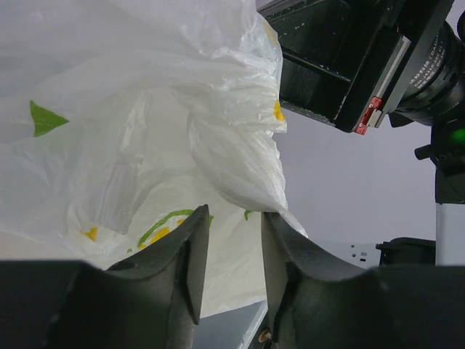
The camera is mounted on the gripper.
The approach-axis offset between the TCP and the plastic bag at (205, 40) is 3 cm.
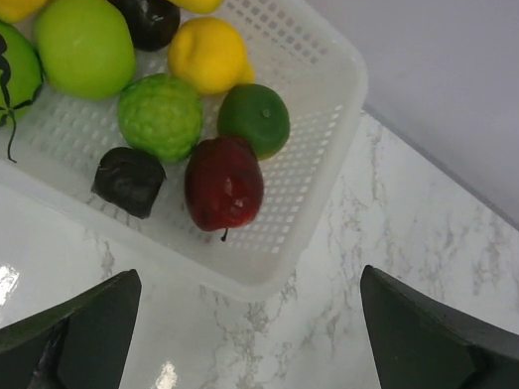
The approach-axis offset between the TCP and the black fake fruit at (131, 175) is 16 cm.
